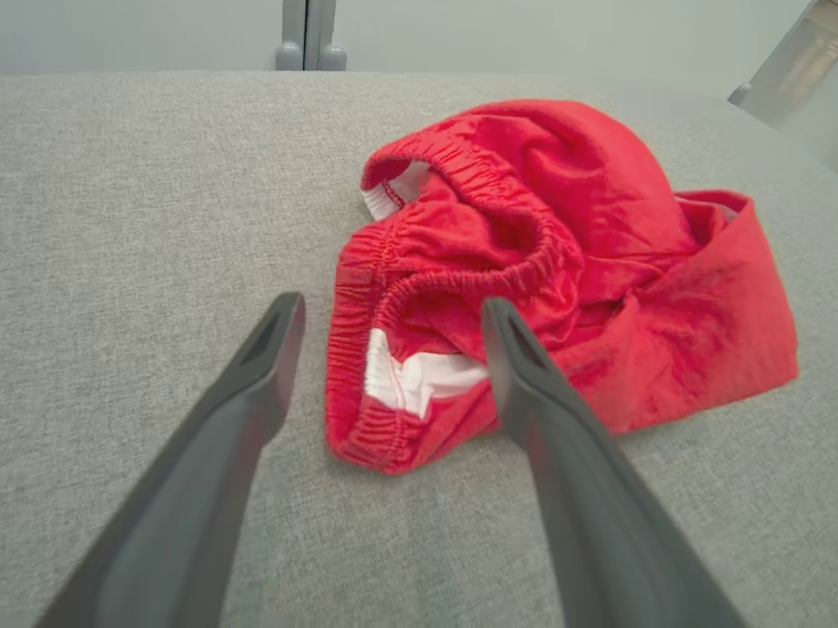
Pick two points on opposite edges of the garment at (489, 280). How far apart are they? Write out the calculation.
Actual span ≈ 15.1 cm
Opposite edges: (333, 309), (761, 230)
Apparent span = √((761 − 333)² + (309 − 230)²) = 435 px
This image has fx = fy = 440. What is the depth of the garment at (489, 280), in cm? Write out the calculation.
Distance = focal length × actual span / apparent span = 440 × 15.1 / 435 = 15.3 cm
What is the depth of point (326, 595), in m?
0.127
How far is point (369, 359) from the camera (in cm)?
14.2
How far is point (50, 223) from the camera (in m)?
0.188
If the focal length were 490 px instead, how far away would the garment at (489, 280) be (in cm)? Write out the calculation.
Distance = focal length × actual span / apparent span = 490 × 15.1 / 435 = 17.0 cm
